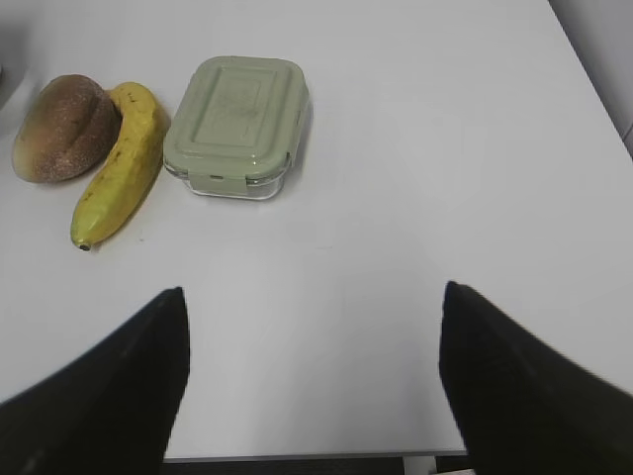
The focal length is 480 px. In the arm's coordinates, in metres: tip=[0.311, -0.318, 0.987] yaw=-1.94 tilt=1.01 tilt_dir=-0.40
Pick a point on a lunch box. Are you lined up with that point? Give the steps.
Lunch box: at (238, 123)
Going straight down, the gripper lands at: (288, 455)
Offset right in the image ≈ -0.047 m
Offset up in the image ≈ 0.243 m
Image right, in the arm's axes = (cos(yaw), sin(yaw)) = (cos(-1.94), sin(-1.94)) = (-0.361, -0.933)
Image up, in the arm's axes = (-sin(yaw), cos(yaw)) = (0.933, -0.361)
Move = offset right × image right + offset up × image up = -0.047 × (-0.361, -0.933) + 0.243 × (0.933, -0.361) = (0.244, -0.044) m
New position = tip + move = (0.311, -0.318) + (0.244, -0.044) = (0.555, -0.362) m
Distance to move = √(0.244² + (-0.044)²) = 0.248 m
Lined up (within 0.02 m)? 0.248 ≥ 0.02, so no
